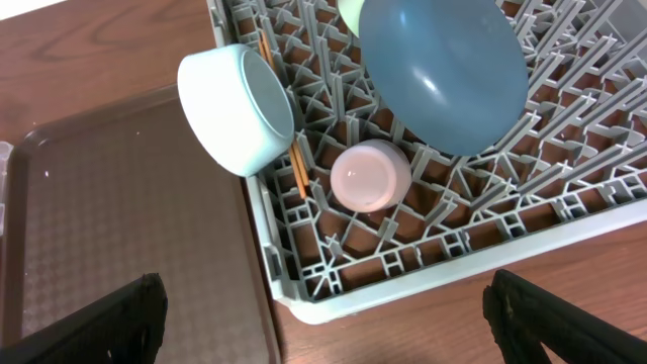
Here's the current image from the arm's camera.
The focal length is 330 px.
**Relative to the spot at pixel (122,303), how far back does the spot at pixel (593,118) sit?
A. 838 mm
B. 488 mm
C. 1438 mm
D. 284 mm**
D. 284 mm

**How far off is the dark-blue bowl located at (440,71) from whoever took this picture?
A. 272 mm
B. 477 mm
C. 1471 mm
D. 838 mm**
A. 272 mm

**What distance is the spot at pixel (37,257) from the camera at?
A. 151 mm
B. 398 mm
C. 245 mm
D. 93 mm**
B. 398 mm

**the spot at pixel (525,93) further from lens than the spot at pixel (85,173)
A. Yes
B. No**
B. No

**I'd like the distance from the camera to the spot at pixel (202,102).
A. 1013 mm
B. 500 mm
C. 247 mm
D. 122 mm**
C. 247 mm

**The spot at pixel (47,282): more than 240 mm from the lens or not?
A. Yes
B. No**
A. Yes

